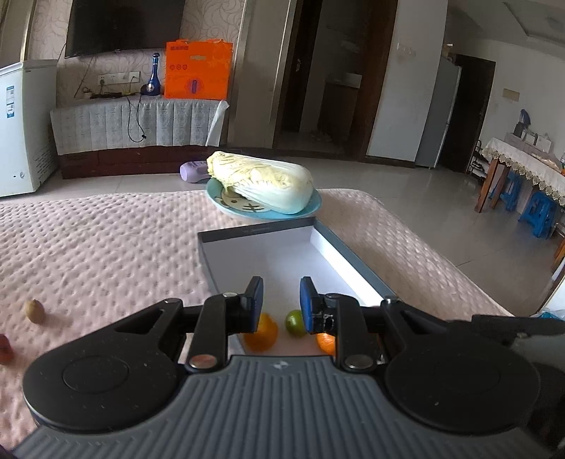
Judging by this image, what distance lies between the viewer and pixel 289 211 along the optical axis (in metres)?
0.437

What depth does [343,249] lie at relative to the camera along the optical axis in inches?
13.28

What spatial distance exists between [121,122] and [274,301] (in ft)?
5.280

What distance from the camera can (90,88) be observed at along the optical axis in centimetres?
142.0

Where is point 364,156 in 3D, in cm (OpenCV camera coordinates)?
(87.1, -67.8, 261.5)

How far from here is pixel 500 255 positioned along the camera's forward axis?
1.541 meters

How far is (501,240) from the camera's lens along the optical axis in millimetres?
1755

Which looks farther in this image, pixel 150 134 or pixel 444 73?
pixel 444 73

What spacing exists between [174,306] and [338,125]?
3.310 meters

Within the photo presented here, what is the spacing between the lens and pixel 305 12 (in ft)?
8.348

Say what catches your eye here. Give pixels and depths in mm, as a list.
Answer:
- pink quilted bed (106, 247): 311 mm
- blue plate (314, 208): 443 mm
- cabbage (261, 187): 426 mm

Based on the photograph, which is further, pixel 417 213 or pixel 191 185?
pixel 417 213

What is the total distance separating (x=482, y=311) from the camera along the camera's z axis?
0.298 metres

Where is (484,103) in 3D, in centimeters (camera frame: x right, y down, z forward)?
(283.1, -163.8, 258.2)

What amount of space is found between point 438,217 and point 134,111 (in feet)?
7.654

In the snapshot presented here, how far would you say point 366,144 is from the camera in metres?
2.542

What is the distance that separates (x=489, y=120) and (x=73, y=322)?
433.7cm

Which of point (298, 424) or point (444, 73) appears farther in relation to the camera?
point (444, 73)
